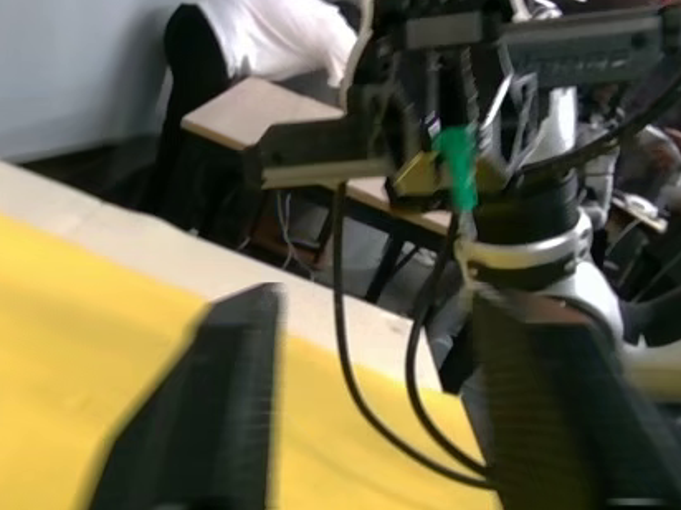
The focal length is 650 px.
<question>The point at <615, 61> vs the point at <650, 317>: is the first one farther from the camera?</question>
<answer>no</answer>
<question>The point at <281, 129> vs the point at <493, 154>: is the first one farther from the camera?</question>
<answer>yes</answer>
<question>The point at <395, 198> vs the point at <534, 334>: is the first one farther from the camera?</question>
<answer>yes</answer>
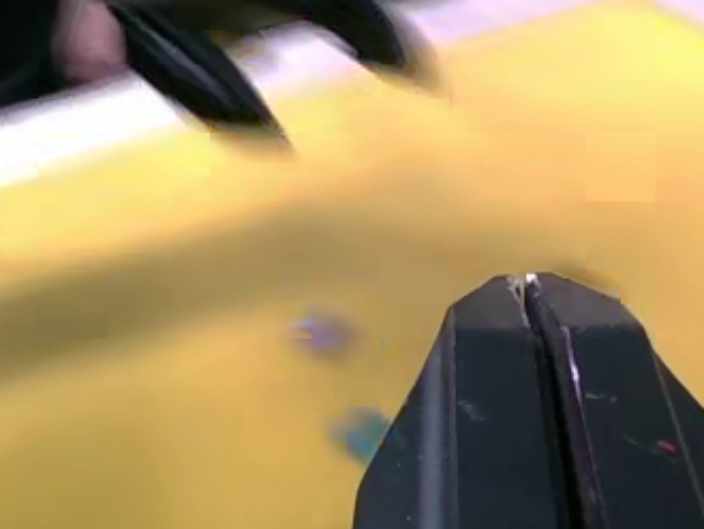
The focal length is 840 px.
<question>The point at <366, 354> vs the point at <604, 367>: is the first one farther from the camera?</question>
<answer>yes</answer>
<question>The point at <319, 348> vs the point at <557, 448>: is the first one farther from the camera?</question>
<answer>yes</answer>
<question>The point at <478, 300> vs the point at <521, 253>: is the first one farther from the camera?</question>
<answer>no</answer>
